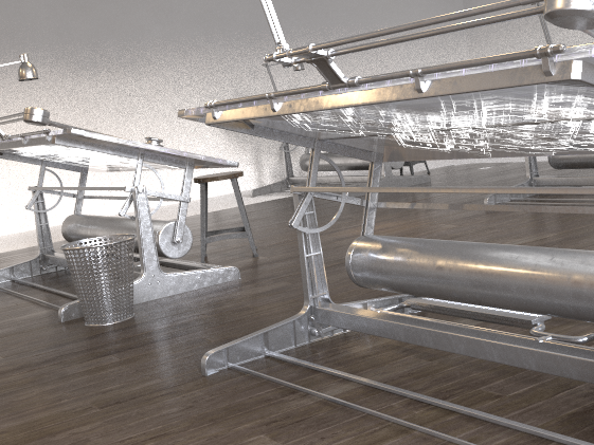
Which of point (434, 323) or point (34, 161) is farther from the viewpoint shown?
point (34, 161)

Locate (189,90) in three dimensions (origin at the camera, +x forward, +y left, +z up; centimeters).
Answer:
(1037, 120, 147)

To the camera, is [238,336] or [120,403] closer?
[120,403]

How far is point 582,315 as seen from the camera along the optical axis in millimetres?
2561

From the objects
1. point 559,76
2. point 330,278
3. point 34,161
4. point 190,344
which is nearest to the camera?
point 559,76

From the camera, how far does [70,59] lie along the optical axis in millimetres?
9649

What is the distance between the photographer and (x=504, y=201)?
6652mm

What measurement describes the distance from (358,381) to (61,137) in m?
2.31

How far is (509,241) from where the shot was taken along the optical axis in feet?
16.5

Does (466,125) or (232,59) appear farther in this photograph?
(232,59)

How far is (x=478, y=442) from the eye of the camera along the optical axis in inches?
91.2

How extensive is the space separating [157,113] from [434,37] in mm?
4117

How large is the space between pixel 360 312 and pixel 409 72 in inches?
49.4

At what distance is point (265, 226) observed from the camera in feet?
23.4

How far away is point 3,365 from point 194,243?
117 inches

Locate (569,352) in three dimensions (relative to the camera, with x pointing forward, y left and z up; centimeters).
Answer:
(246, -71, -34)

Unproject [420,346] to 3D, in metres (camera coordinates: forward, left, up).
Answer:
(3.24, -0.42, -0.42)

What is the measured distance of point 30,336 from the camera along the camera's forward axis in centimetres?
431

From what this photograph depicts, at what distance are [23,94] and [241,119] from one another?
703 cm

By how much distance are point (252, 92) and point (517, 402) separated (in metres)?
8.55

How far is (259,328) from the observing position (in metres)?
3.84

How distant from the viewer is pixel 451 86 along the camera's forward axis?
6.89 feet

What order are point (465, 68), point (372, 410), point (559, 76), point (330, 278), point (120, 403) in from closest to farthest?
point (559, 76) < point (465, 68) < point (372, 410) < point (120, 403) < point (330, 278)
